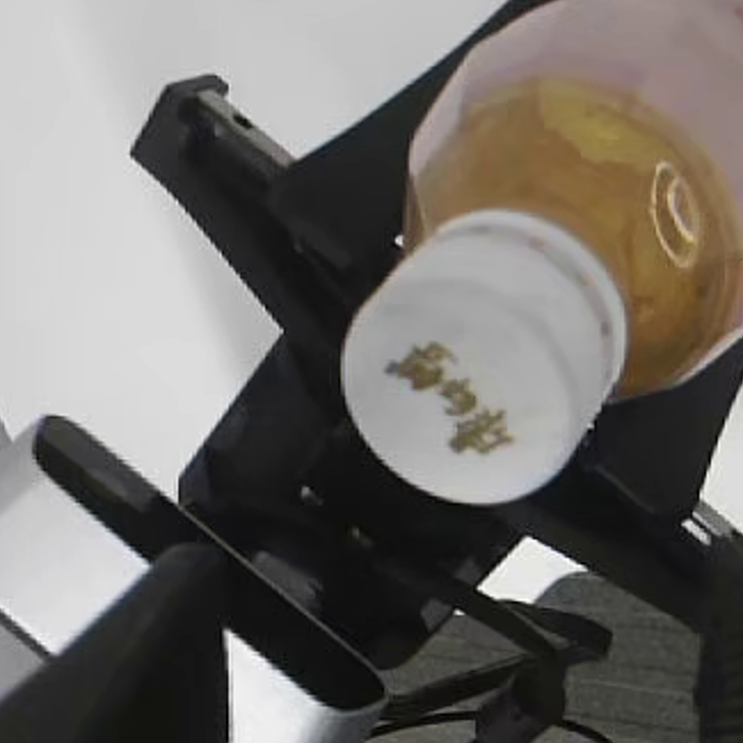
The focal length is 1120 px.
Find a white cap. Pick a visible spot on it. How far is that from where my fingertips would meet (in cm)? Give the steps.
Where the fingertips would meet: at (465, 625), depth ≈ 12.1 cm
White cap: at (483, 357), depth ≈ 13.9 cm
Forward = object depth - fingertip depth = 13.9 - 12.1 = 1.8 cm
Right of the fingertips ≈ 0.2 cm
Down from the fingertips ≈ -3.0 cm
Straight-line distance = √(forward² + right² + down²) = √(1.8² + 0.2² + (-3.0)²) = 3.5 cm
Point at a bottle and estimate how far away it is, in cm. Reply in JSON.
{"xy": [616, 156], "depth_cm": 16.8}
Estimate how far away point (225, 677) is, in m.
0.118
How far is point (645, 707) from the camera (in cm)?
169.0
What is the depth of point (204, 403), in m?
0.576
